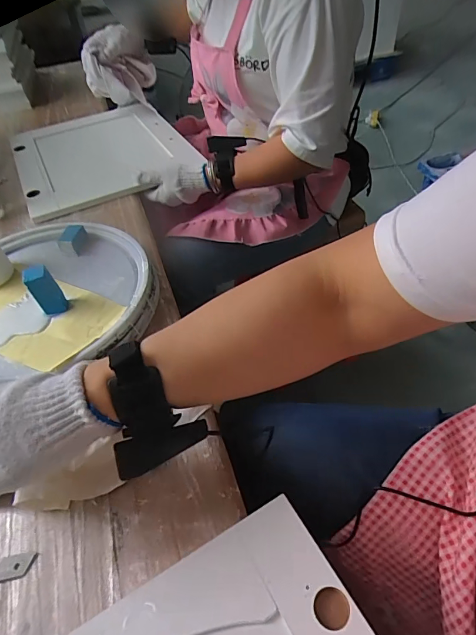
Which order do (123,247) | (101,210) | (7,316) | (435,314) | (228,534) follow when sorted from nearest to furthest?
1. (435,314)
2. (228,534)
3. (7,316)
4. (123,247)
5. (101,210)

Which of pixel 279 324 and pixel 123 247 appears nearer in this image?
pixel 279 324

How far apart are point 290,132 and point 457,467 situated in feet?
1.74

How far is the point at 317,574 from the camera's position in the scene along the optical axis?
0.31 metres

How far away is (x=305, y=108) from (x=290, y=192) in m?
0.18

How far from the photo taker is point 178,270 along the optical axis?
0.71m

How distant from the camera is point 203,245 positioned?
0.72 meters

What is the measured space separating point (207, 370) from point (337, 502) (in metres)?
0.25

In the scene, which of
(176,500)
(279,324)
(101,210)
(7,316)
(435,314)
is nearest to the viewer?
(435,314)

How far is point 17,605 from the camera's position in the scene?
0.32 metres

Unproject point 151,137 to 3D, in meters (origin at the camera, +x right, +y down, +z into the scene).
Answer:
(-0.189, -0.392, 0.876)

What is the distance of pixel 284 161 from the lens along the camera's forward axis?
2.245 ft

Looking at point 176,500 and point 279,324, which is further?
point 176,500

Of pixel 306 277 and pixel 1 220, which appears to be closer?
pixel 306 277

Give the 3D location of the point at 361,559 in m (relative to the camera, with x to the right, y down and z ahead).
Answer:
(0.133, 0.260, 0.434)

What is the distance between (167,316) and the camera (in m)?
0.52

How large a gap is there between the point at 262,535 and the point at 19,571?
8.06 inches

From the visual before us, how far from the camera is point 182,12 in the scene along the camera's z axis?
3.070ft

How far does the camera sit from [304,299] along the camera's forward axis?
0.29 m

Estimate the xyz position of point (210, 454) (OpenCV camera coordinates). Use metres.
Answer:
(-0.027, 0.133, 0.391)

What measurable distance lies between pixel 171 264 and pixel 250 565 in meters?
0.50

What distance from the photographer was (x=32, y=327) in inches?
19.67

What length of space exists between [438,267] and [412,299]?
0.03 meters
